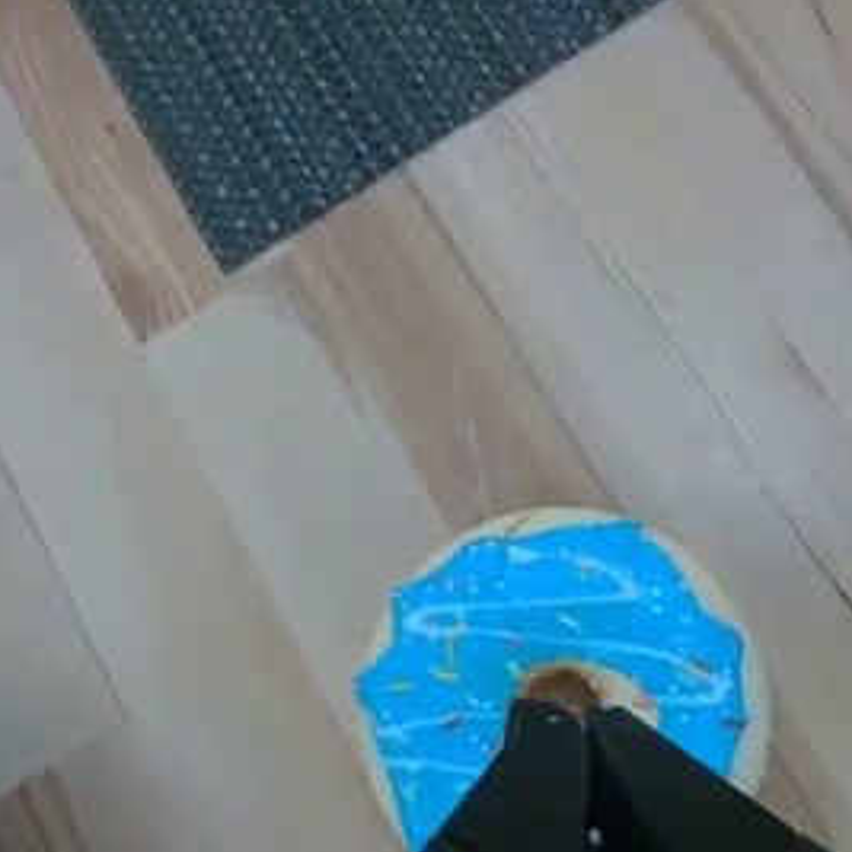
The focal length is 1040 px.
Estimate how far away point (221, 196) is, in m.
0.259
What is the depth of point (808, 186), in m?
0.238
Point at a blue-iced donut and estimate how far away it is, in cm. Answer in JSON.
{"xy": [566, 595], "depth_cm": 20.3}
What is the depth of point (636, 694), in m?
0.200
